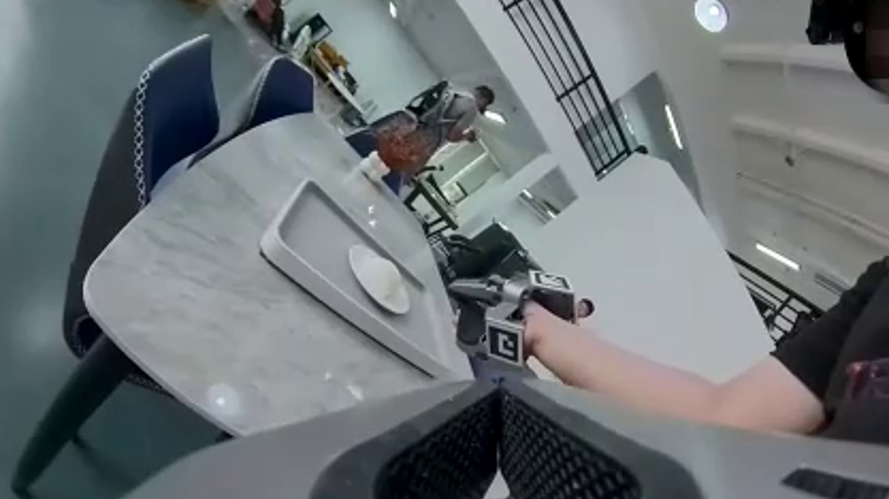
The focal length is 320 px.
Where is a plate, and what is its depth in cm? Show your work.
Location: (376, 274)
Edge pixels: (350, 248), (408, 307)
Apparent span = √((408 − 350)² + (307 − 248)²) = 83 px
Physical span ≈ 15.8 cm
Depth = focal length × physical span ÷ apparent span = 320 × 15.8 ÷ 83 = 60.9 cm
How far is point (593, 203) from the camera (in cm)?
432.6
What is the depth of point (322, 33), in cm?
516.4
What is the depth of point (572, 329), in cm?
40.0
